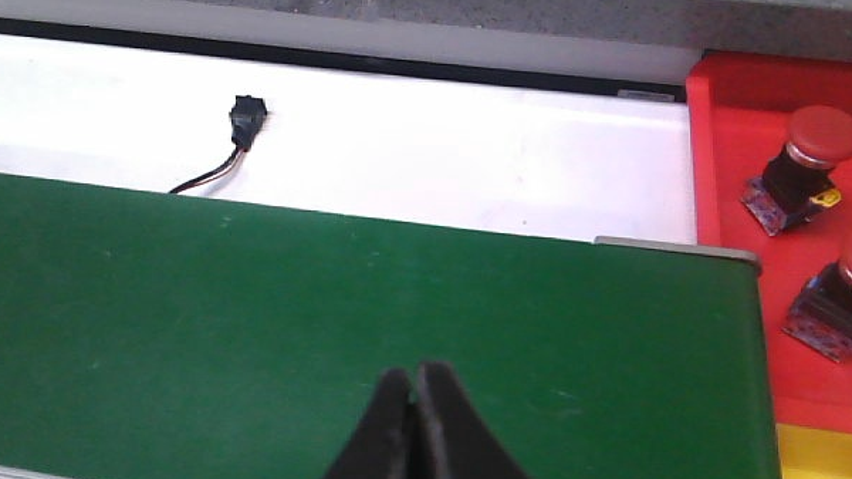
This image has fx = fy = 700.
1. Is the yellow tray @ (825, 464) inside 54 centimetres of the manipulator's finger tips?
yes
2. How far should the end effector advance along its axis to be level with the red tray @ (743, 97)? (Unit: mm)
376
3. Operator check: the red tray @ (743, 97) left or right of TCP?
right
